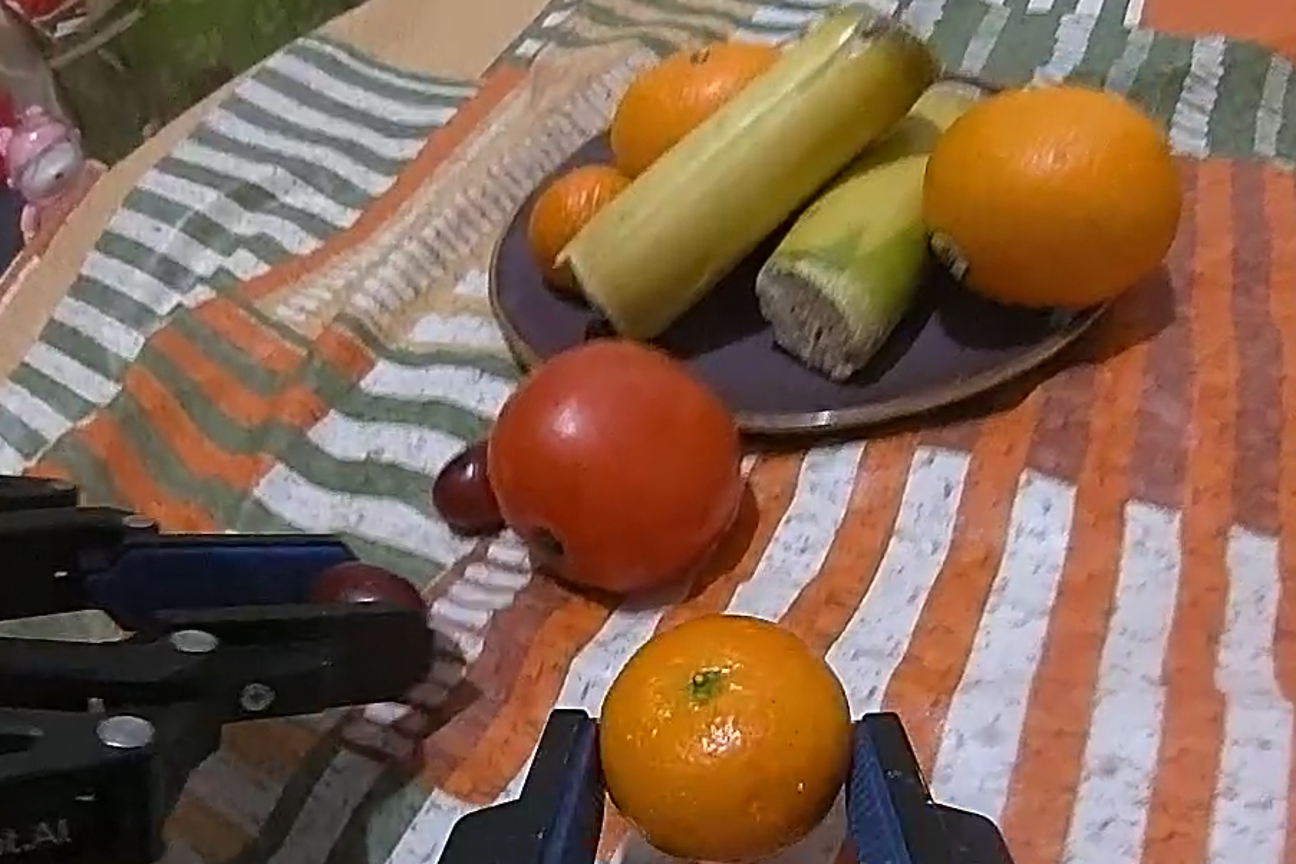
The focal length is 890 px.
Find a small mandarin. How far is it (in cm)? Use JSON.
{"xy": [722, 778], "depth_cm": 10.5}
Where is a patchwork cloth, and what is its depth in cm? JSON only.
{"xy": [1243, 580], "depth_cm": 15.8}
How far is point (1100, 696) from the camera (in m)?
0.143
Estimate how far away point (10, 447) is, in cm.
28.5
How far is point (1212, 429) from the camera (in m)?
0.179
